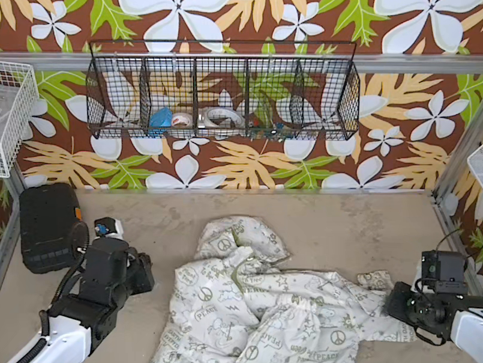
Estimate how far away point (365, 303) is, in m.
0.904
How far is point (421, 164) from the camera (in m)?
1.201
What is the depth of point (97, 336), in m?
0.625
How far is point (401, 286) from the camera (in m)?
0.823
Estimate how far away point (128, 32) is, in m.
0.918
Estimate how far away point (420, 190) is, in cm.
127.0
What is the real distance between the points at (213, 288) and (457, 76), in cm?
73.3
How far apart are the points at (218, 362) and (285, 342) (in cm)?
13.7
